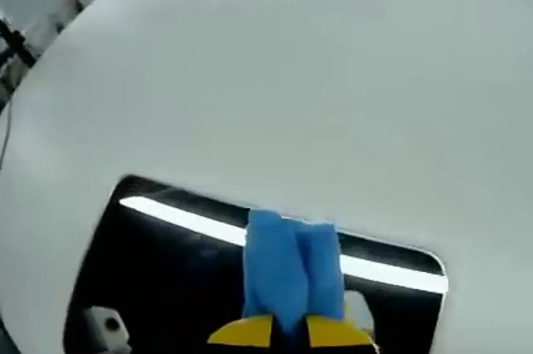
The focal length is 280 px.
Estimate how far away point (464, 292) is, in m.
0.117
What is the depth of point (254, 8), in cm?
26.3
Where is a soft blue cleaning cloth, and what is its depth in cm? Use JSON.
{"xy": [291, 255], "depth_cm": 11.0}
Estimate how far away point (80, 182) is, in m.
0.205
